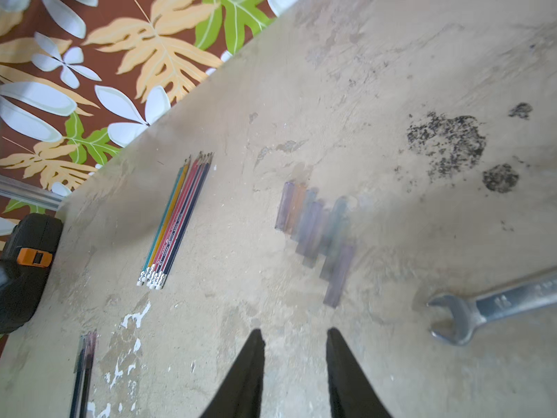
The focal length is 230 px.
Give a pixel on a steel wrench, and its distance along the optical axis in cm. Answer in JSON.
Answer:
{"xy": [525, 292], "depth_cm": 11.9}

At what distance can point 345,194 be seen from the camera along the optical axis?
0.675ft

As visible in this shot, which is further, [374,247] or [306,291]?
[306,291]

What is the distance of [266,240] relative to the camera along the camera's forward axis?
0.241m

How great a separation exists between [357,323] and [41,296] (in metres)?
0.723

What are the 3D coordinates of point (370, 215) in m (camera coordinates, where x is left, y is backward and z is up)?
(-0.076, -0.187, -0.005)

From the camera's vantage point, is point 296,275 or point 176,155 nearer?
point 296,275

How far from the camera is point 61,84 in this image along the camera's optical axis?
50.9cm

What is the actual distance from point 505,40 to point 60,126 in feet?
2.674

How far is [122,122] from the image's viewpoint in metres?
0.594

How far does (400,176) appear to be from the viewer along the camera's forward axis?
183 mm

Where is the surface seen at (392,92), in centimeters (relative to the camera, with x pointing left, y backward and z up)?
(-10.8, -21.3, 10.2)

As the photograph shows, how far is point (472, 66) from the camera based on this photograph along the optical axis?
17.8 centimetres

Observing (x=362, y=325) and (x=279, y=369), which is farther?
(x=279, y=369)

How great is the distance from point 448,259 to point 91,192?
76.1cm

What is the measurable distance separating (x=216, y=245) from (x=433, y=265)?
22.1 centimetres

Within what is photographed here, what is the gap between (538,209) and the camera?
0.129 meters

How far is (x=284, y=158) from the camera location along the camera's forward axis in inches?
10.50
